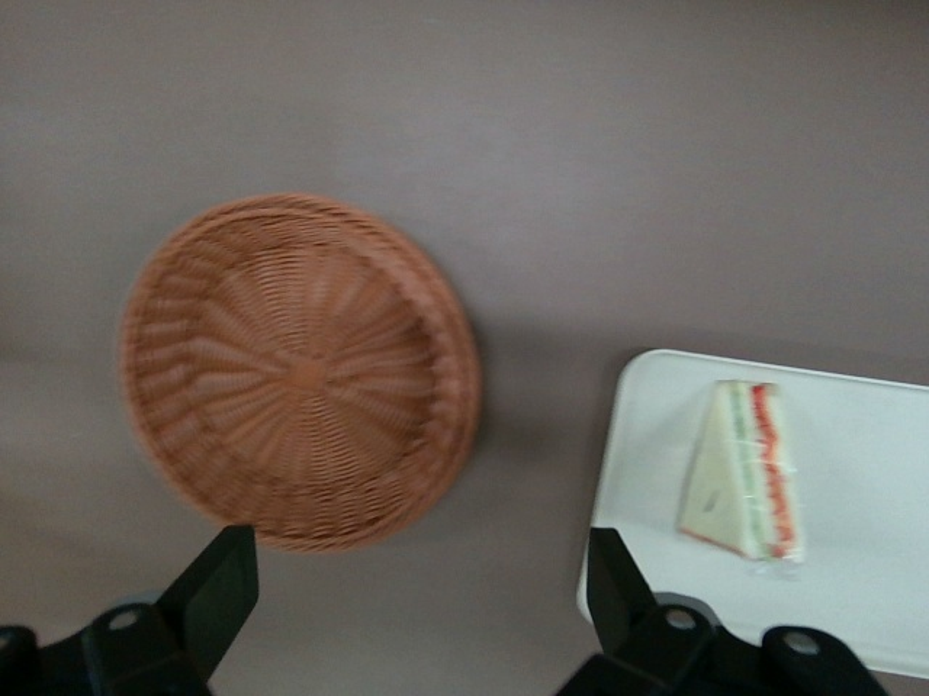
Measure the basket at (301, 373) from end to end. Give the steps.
True size ≈ 29.0 cm
Edges: (133, 288), (466, 454)
Apparent size = √((466 - 133)² + (454 - 288)²) = 372 px
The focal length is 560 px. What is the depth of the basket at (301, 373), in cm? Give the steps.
Distance = focal length · true size / apparent size = 560 · 29.0 / 372 = 43.7 cm
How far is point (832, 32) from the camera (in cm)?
41.9
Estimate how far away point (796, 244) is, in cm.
44.9
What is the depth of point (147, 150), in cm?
47.2
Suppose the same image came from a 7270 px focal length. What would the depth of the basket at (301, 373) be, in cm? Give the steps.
Distance = focal length · true size / apparent size = 7270 · 29.0 / 372 = 566.7 cm
